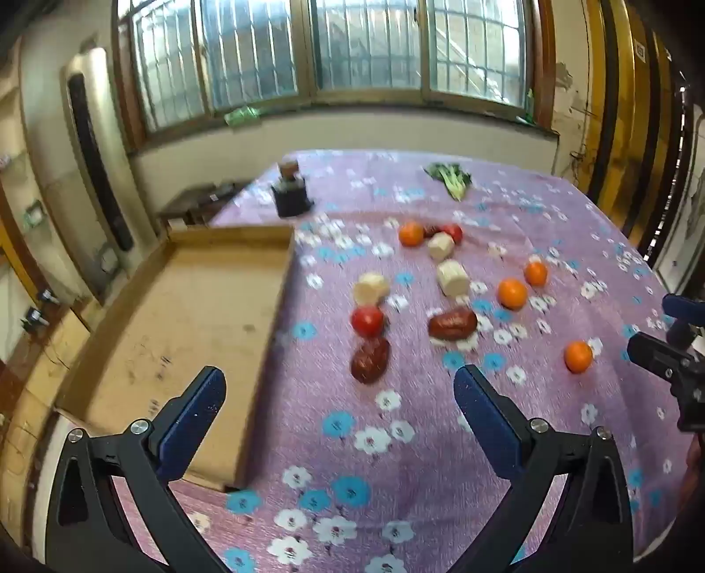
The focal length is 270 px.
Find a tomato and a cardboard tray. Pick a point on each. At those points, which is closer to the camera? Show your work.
Tomato: at (365, 319), depth ≈ 25.5 cm
Cardboard tray: at (202, 301), depth ≈ 28.9 cm
Comparison: 25.5 < 28.9
Closer to the camera: tomato
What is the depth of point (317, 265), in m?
0.37
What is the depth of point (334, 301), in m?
0.32
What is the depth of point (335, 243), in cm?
41.2
